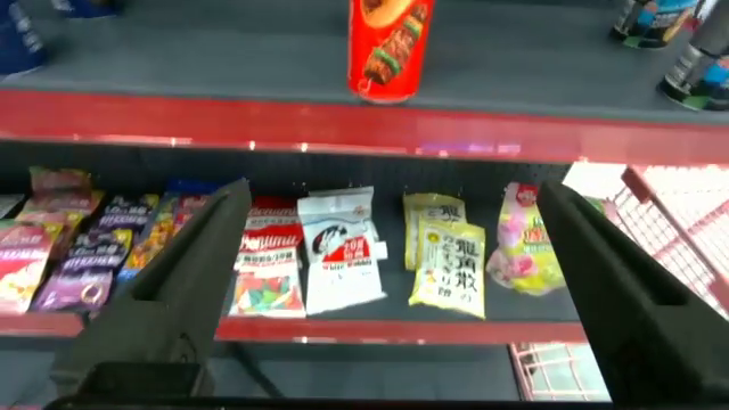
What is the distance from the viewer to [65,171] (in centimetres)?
77.6

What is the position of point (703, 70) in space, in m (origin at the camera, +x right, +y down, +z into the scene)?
(0.307, -0.124, 0.336)

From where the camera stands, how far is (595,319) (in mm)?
93

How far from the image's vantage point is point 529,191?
60.1cm

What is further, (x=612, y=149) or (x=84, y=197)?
(x=84, y=197)

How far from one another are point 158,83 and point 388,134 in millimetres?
206

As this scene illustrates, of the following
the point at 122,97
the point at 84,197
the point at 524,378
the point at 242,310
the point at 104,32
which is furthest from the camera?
the point at 524,378

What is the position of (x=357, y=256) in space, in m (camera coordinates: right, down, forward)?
(-0.010, 0.089, 0.669)

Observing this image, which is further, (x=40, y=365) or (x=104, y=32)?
(x=40, y=365)

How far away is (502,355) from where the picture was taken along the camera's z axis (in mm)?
1007

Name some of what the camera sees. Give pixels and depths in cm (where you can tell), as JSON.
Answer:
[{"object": "red wire grid", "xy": [672, 222]}, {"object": "red can", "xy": [387, 46], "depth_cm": 28.8}]

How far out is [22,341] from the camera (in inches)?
37.12

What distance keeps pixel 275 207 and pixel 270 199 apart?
3.7 centimetres

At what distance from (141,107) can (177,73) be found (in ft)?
0.155

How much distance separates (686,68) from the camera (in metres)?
0.347

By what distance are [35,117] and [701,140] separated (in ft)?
1.936

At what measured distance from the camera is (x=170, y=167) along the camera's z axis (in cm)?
76.2

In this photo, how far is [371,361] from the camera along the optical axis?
97.5cm
